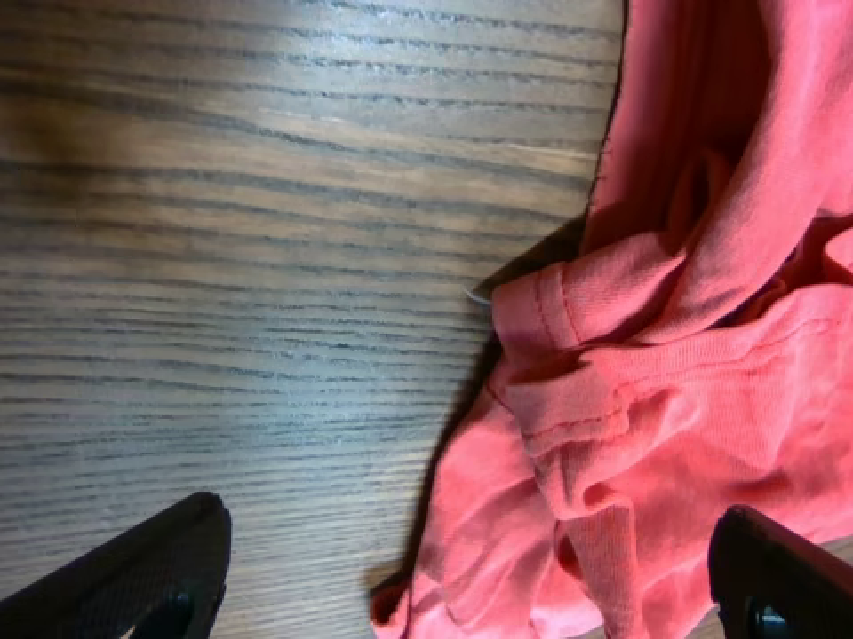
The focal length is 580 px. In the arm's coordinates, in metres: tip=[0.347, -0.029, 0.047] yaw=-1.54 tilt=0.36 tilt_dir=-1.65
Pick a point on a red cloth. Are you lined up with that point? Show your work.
Red cloth: pixel (763, 361)
Spot straight below the gripper: (388, 351)
Error right in the image ~ 0.092 m
Error up in the image ~ -0.005 m
Image right, in the arm's axes = (cos(yaw), sin(yaw)) = (cos(-1.54), sin(-1.54)) = (0.031, -1.000)
Image up, in the arm's axes = (-sin(yaw), cos(yaw)) = (1.000, 0.031)
Move = error right * image right + error up * image up = 0.092 * (0.031, -1.000) + (-0.005) * (1.000, 0.031) = (-0.002, -0.092) m
Goal = tip + move = (0.347, -0.029) + (-0.002, -0.092) = (0.345, -0.121) m
Distance to move = sqrt((-0.002)**2 + (-0.092)**2) = 0.092 m
Lined up (within 0.02 m)? 0.092 >= 0.02, so no
